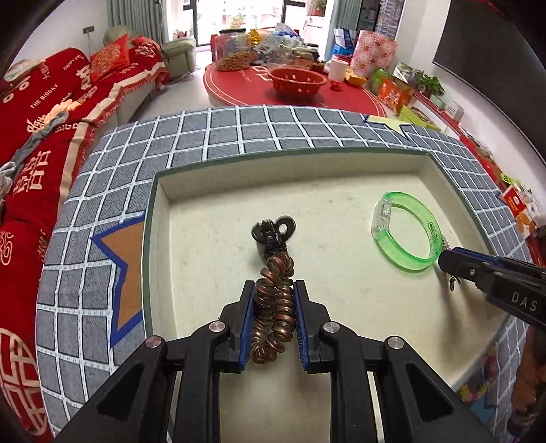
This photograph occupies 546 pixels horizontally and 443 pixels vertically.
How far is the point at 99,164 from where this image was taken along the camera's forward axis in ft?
0.630

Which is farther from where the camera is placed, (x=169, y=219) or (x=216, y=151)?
(x=216, y=151)

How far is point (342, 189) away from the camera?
0.183 meters

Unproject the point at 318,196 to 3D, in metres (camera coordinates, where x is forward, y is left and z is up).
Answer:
(0.176, -0.037, 0.032)

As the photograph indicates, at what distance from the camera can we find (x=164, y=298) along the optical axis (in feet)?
0.374

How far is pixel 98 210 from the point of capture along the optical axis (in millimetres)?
158

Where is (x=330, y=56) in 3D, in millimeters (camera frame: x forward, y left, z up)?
(2081, -769, 2461)

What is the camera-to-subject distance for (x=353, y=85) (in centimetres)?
69.9

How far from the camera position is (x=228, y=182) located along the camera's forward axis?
0.537ft

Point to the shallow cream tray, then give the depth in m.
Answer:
(289, 163), 0.165 m

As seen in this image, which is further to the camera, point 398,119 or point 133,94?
point 398,119

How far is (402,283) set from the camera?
14.0 centimetres

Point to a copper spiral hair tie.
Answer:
(275,307)

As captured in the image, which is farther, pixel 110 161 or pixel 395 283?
pixel 110 161

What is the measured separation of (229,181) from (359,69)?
2.469 m

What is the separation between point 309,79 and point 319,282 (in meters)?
0.691

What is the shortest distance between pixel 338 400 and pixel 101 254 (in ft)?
0.637

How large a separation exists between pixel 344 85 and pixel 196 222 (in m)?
0.894

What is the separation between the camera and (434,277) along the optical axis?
0.143m

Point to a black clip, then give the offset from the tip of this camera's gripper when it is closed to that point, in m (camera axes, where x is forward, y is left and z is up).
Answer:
[273, 232], offset (-0.007, 0.001, 0.035)
